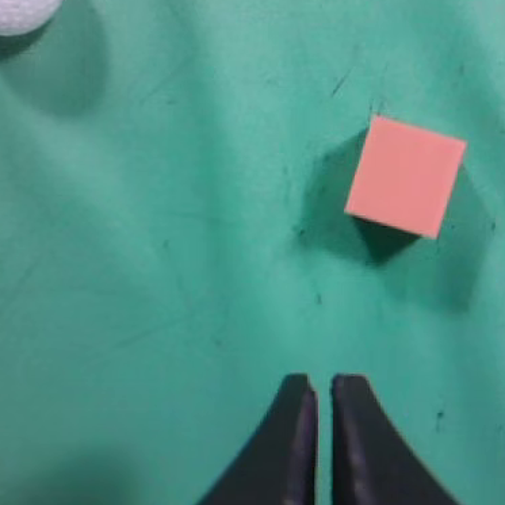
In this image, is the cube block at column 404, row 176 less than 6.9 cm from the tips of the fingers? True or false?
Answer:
false
